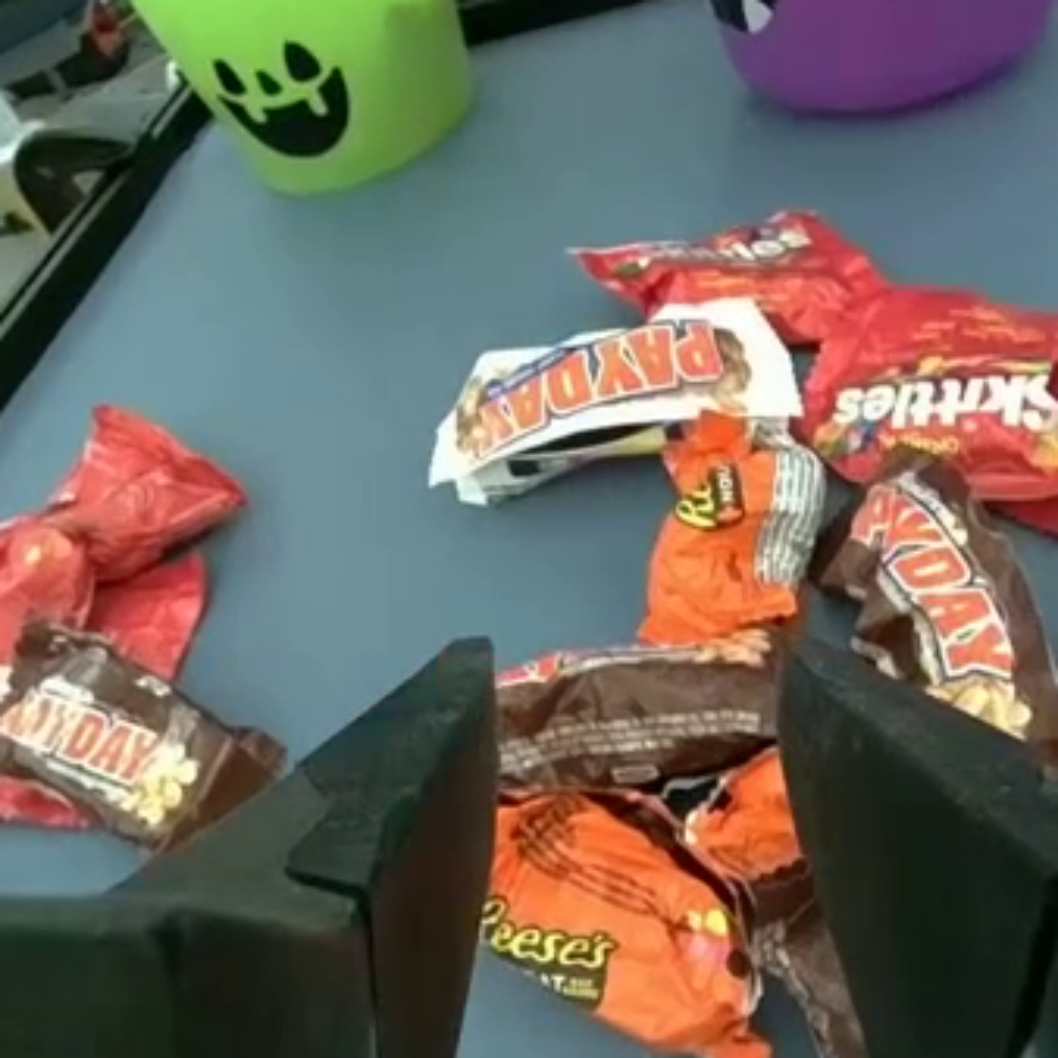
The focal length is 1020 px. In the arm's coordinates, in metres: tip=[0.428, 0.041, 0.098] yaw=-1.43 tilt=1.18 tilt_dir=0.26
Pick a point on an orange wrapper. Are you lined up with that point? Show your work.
Orange wrapper: at (737, 536)
Spot straight below the gripper: (754, 993)
Error right in the picture ~ 0.012 m
Error up in the picture ~ 0.098 m
Picture right, in the arm's axes = (cos(yaw), sin(yaw)) = (cos(-1.43), sin(-1.43)) = (0.140, -0.990)
Picture up, in the arm's axes = (-sin(yaw), cos(yaw)) = (0.990, 0.140)
Move = error right * picture right + error up * picture up = 0.012 * (0.140, -0.990) + 0.098 * (0.990, 0.140) = (0.099, 0.002) m
Goal = tip + move = (0.428, 0.041) + (0.099, 0.002) = (0.527, 0.043) m
Length of the move = sqrt(0.099**2 + 0.002**2) = 0.099 m
Lined up (within 0.02 m)? 0.099 >= 0.02, so no
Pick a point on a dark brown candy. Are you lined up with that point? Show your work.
Dark brown candy: at (89, 730)
Spot straight below the gripper: (754, 993)
Error right in the picture ~ -0.150 m
Error up in the picture ~ 0.078 m
Picture right, in the arm's axes = (cos(yaw), sin(yaw)) = (cos(-1.43), sin(-1.43)) = (0.140, -0.990)
Picture up, in the arm's axes = (-sin(yaw), cos(yaw)) = (0.990, 0.140)
Move = error right * picture right + error up * picture up = -0.150 * (0.140, -0.990) + 0.078 * (0.990, 0.140) = (0.056, 0.159) m
Goal = tip + move = (0.428, 0.041) + (0.056, 0.159) = (0.484, 0.200) m
Length of the move = sqrt(0.056**2 + 0.159**2) = 0.169 m
Lined up (within 0.02 m)? 0.169 >= 0.02, so no
